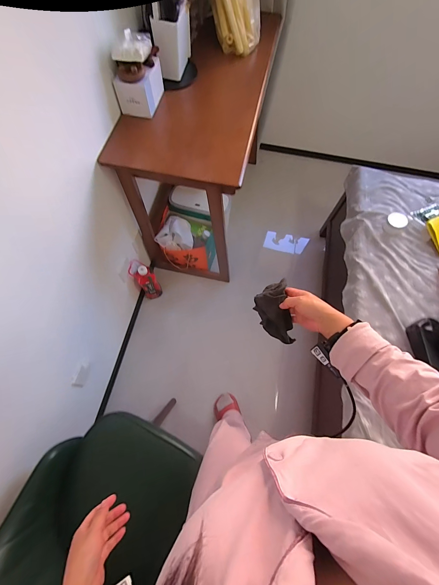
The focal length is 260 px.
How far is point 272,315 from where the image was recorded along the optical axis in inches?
21.18

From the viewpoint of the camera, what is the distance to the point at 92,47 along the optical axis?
2.274ft

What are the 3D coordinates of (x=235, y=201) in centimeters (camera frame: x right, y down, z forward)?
(12.1, -70.3, 201.4)

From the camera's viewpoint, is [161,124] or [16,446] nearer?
[16,446]

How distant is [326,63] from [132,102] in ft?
4.13

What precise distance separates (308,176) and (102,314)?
1.70 metres

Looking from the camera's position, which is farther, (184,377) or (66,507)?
(184,377)

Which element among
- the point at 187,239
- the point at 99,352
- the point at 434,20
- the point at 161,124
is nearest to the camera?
the point at 161,124

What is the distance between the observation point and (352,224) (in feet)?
3.52

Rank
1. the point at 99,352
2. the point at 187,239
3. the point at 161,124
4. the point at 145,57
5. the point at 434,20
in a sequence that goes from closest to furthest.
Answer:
the point at 145,57
the point at 161,124
the point at 99,352
the point at 187,239
the point at 434,20

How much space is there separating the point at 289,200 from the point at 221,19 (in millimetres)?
1275

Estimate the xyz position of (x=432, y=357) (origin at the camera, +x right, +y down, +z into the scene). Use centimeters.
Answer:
(61.1, 18.6, 75.3)

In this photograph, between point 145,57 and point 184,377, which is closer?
point 145,57

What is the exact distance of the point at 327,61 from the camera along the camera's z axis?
1436mm

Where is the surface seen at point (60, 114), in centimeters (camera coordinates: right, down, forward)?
(-41.4, -46.4, 68.3)

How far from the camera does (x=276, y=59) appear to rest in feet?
4.27

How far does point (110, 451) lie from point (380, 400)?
2.304 feet

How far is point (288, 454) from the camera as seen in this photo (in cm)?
27.7

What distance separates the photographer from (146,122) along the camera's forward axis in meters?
0.87

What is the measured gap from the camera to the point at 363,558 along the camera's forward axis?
151 mm

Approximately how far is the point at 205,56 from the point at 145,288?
99.9 centimetres

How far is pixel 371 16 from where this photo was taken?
1.33 meters

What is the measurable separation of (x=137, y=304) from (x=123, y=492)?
814 mm
